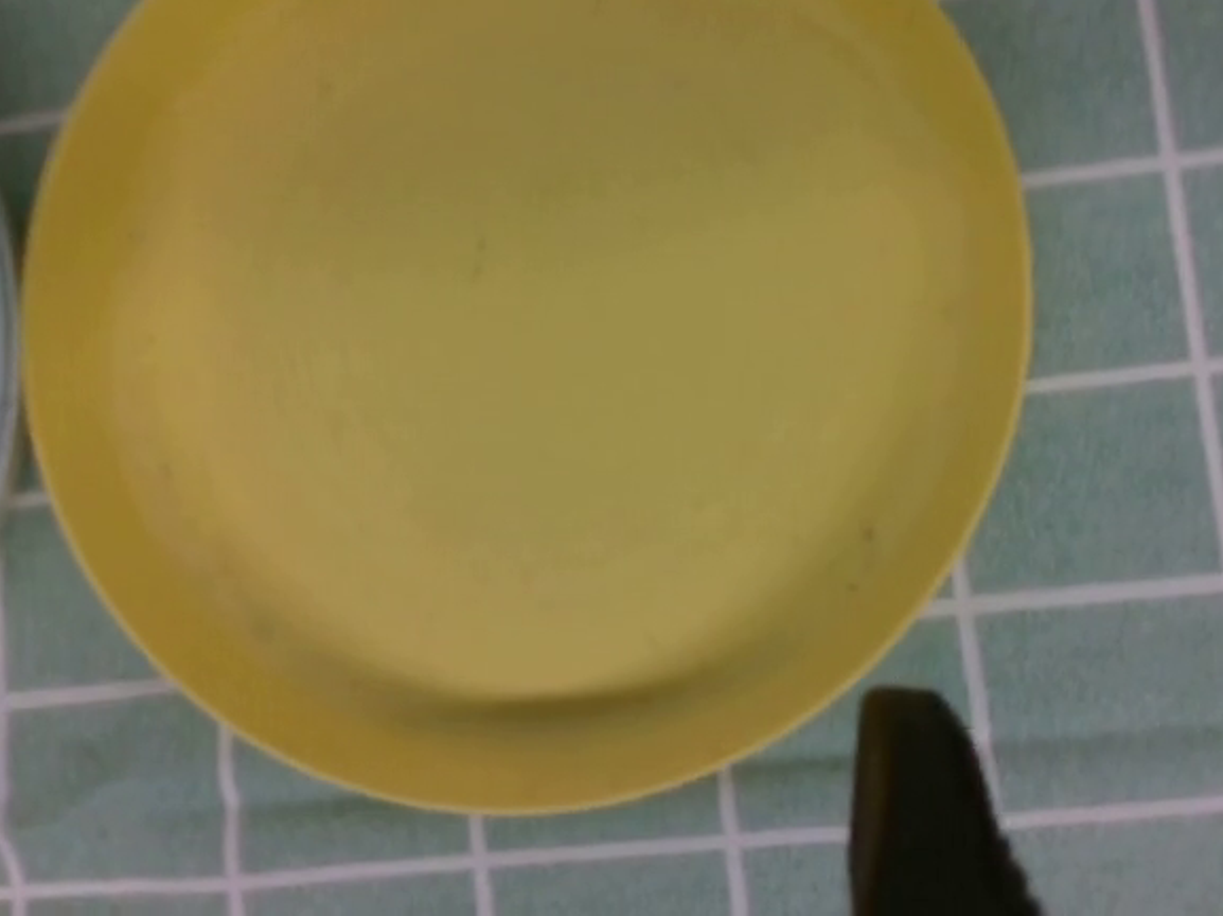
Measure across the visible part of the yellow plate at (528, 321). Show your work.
Real span ≈ 20.5 cm
Opposite edges: (24, 356), (1029, 356)
Apparent span = 1029 - 24 = 1005 px
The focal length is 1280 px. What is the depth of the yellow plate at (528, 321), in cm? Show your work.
Depth = focal length * real span / apparent span = 1280 * 20.5 / 1005 = 26.1 cm
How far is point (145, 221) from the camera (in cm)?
27.7
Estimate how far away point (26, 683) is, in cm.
28.2
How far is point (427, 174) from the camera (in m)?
0.28
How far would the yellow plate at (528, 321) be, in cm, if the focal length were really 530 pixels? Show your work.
Depth = focal length * real span / apparent span = 530 * 20.5 / 1005 = 10.8 cm
